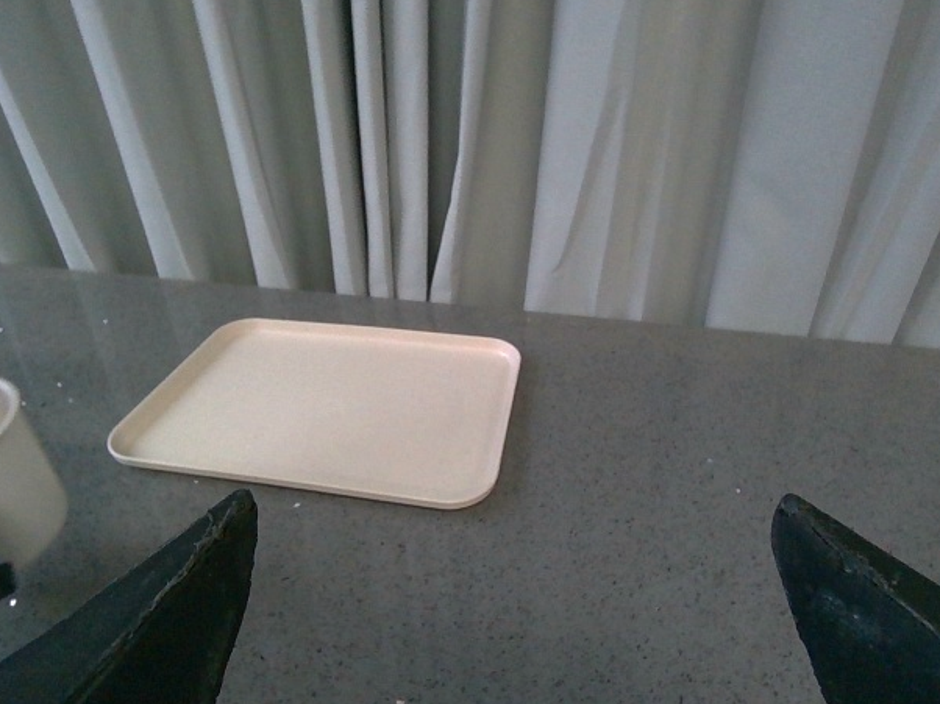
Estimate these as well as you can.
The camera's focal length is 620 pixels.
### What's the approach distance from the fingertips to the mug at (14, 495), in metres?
Approximately 0.165 m.

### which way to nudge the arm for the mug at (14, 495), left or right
left

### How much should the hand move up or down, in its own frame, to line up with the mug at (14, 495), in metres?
0.144 m down.

